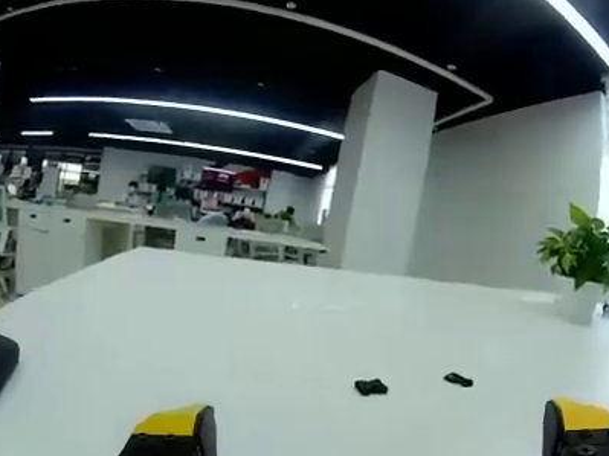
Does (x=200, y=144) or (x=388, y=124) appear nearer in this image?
(x=388, y=124)

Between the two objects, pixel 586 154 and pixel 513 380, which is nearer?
pixel 513 380

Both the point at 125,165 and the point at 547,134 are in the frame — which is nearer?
the point at 547,134

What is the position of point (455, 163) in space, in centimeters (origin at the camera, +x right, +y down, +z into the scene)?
(173.1, -78.7, 344.4)

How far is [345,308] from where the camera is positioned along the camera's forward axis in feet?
1.87

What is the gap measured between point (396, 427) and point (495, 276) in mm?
2944

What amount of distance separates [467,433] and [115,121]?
21.140 ft

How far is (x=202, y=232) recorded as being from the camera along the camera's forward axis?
245.1 cm

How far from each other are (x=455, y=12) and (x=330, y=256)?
268.1 centimetres

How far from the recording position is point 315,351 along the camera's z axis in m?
0.35

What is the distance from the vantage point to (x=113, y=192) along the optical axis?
547.6cm

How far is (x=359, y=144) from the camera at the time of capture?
3276 mm

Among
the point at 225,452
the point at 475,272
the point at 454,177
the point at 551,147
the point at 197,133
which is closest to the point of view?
the point at 225,452

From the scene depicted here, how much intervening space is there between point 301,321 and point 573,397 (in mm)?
381

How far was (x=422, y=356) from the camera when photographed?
36.4 centimetres

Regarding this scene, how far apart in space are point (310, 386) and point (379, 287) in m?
0.64

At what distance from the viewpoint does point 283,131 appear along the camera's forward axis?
499.0 centimetres

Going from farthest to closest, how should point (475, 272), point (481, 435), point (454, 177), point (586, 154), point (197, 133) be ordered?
point (197, 133)
point (454, 177)
point (475, 272)
point (586, 154)
point (481, 435)

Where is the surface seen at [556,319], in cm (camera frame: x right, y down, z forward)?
(68.9, 24.6, 66.9)

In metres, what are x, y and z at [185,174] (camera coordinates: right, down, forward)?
(-2.203, -0.991, 5.608)

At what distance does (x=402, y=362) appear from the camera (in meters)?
0.34

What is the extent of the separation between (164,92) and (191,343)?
4.97 m

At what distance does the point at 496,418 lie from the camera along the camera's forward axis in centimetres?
20.8
